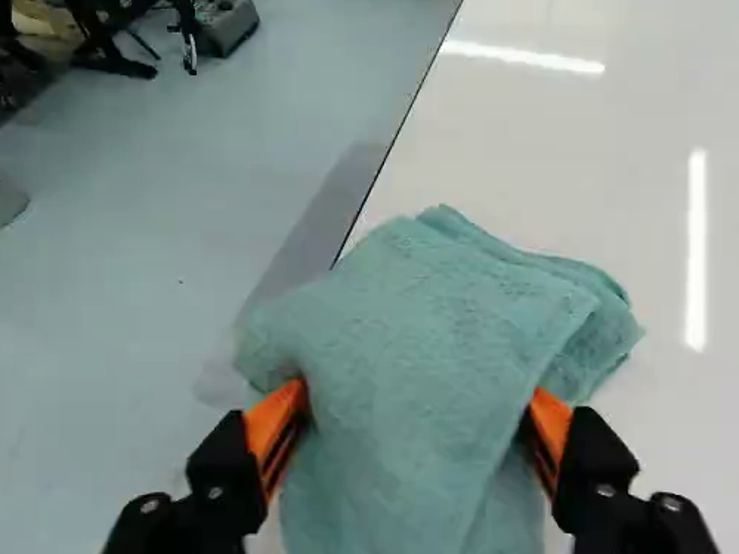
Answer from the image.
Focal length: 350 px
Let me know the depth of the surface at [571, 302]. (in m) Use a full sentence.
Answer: The surface at [571, 302] appears at a camera distance of 0.162 m.
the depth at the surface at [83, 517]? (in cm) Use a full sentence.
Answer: The distance from the camera to the surface at [83, 517] is 87.7 cm.
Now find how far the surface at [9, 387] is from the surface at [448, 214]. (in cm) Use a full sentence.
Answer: Taking depth into account, the surface at [448, 214] and the surface at [9, 387] are 149.3 cm apart.
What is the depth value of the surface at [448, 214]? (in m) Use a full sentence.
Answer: The surface at [448, 214] sits 0.239 m from the camera.
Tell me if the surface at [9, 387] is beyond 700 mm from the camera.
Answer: yes
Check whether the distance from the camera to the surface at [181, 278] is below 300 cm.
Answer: yes
